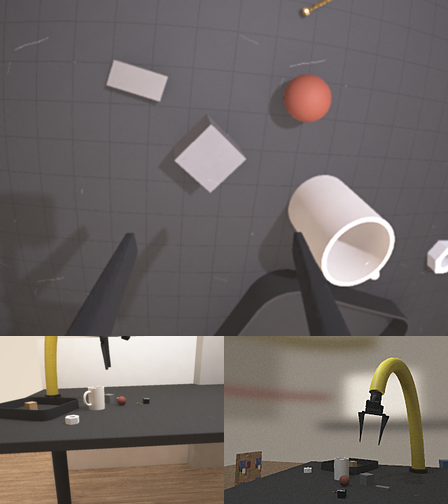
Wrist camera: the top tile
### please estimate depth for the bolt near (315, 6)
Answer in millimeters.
roughly 261 millimeters

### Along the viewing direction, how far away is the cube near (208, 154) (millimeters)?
roughly 259 millimeters

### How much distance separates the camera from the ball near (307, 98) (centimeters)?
roughly 25.5 centimeters

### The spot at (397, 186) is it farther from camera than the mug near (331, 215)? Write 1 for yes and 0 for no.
1

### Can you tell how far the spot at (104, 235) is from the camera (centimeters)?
roughly 31.5 centimeters

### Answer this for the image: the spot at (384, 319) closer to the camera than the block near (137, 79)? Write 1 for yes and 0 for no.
0

